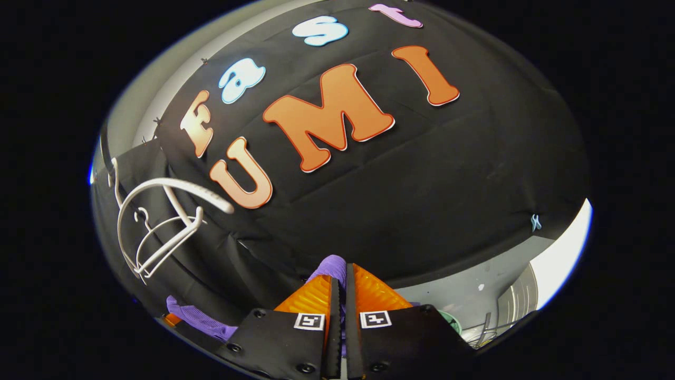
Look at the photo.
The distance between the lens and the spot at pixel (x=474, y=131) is 18.6 in.
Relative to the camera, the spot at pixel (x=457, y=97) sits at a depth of 16.5 in.
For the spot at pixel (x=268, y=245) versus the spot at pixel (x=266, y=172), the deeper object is the spot at pixel (x=268, y=245).
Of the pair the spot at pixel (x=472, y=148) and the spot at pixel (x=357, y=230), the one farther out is the spot at pixel (x=357, y=230).
